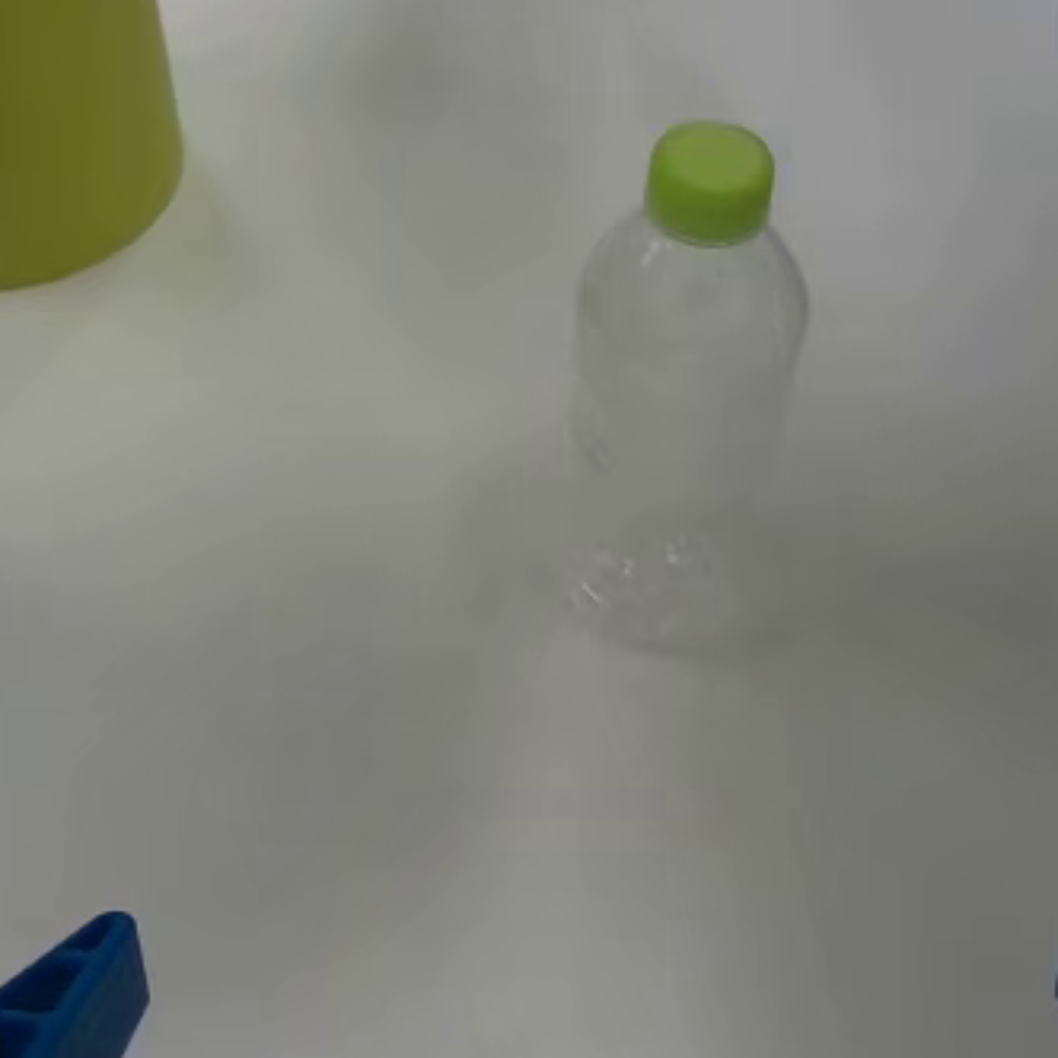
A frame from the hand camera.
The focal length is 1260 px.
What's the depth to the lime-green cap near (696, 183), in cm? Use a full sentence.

Along the camera's viewing axis, the lime-green cap near (696, 183) is 30.0 cm out.

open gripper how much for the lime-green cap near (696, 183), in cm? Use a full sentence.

The true width of the lime-green cap near (696, 183) is 3.0 cm.

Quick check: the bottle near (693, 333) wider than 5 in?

No

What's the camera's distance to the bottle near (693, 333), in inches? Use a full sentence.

The depth of the bottle near (693, 333) is 12.9 in.

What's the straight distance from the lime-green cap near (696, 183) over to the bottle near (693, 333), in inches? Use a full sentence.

The straight-line distance between the lime-green cap near (696, 183) and the bottle near (693, 333) is 1.6 in.

